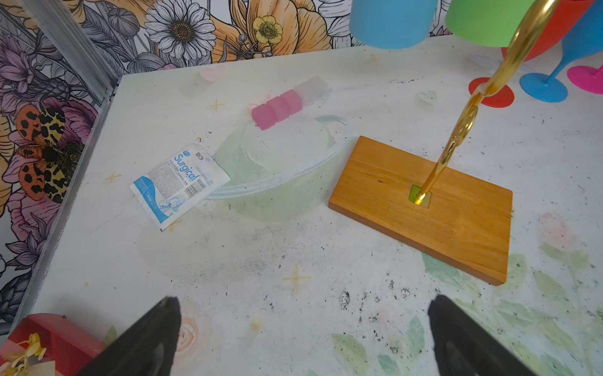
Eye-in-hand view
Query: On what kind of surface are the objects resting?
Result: A pale tabletop with faint floral designs
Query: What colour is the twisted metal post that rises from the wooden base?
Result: The twisted post is gold.
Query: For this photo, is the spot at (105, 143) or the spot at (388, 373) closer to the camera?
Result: the spot at (388, 373)
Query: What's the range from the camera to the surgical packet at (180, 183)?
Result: 38.4 cm
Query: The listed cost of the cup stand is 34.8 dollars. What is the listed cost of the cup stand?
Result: The listed cost of the cup stand is 34.8 dollars.
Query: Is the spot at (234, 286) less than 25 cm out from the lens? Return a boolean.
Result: false
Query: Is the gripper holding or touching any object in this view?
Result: No, the gripper does not appear to be holding or touching anything.
